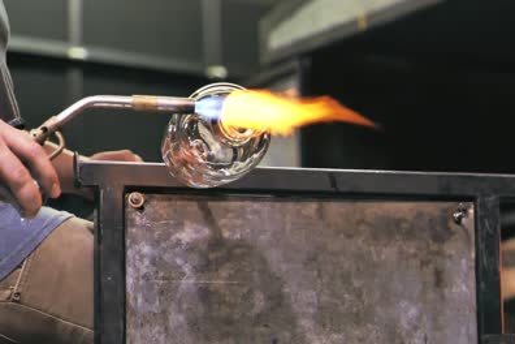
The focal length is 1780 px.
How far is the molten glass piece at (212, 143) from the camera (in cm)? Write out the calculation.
Opposite edges: (179, 180), (266, 132)
Real size ≈ 13.4 cm
Size in the image = √((266 - 179)² + (180 - 132)²) = 99 px
Distance = focal length × real size / size in the image = 1780 × 13.4 / 99 = 240.9 cm
